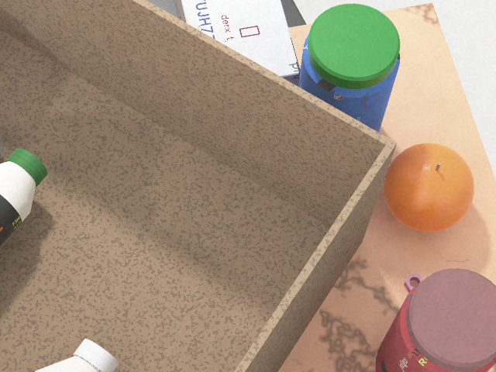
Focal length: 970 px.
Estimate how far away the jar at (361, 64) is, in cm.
69.7
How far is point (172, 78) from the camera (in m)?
0.713
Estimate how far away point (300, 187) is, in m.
0.736
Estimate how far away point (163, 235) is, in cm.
75.9
